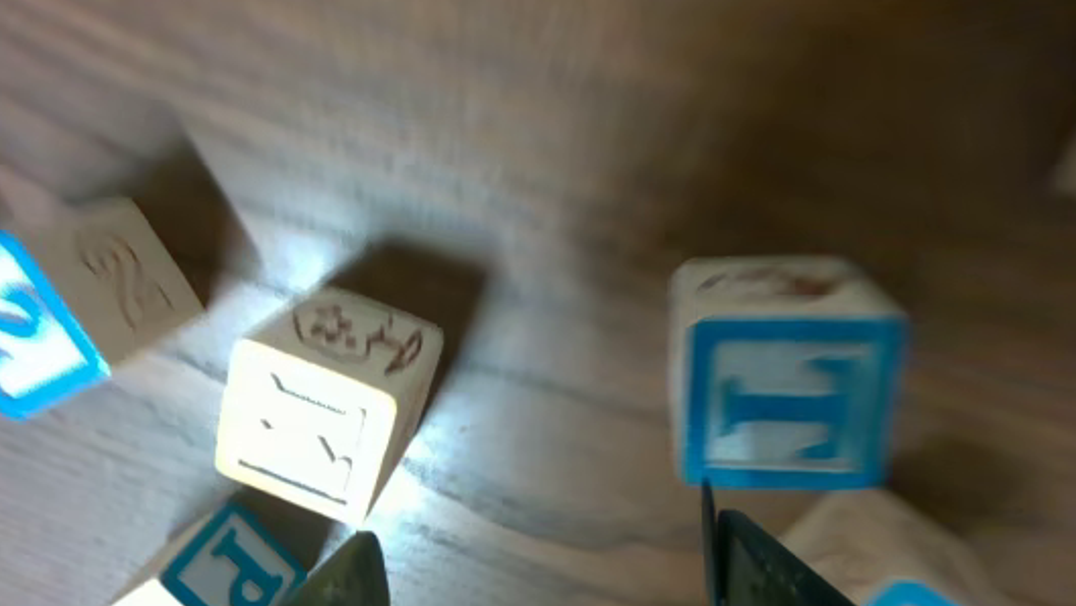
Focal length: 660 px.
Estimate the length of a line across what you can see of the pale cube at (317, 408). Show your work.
Physical size ~ 4.2 cm
Edges: (284, 499), (359, 295)
Apparent size = sqrt((359 - 284)**2 + (499 - 295)**2) = 217 px
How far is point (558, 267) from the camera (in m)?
0.13
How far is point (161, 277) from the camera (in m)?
0.14
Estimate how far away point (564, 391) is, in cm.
14.1
